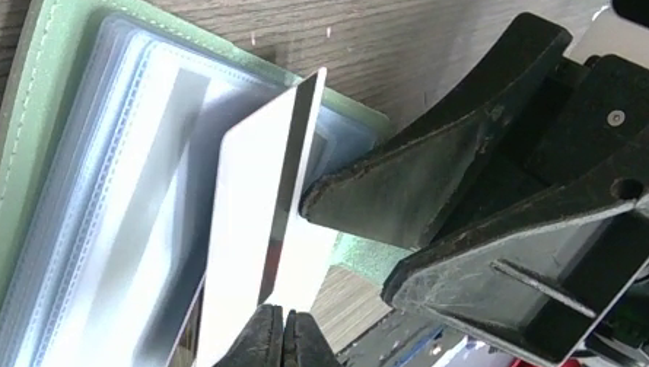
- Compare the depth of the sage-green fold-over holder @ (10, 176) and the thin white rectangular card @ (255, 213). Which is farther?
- the thin white rectangular card
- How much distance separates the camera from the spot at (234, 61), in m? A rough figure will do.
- 0.16 m
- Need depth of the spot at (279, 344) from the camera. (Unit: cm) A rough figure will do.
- 11 cm
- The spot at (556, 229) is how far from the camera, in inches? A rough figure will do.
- 8 in
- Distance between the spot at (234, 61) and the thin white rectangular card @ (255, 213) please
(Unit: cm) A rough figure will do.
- 4 cm
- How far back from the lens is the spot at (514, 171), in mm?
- 244 mm
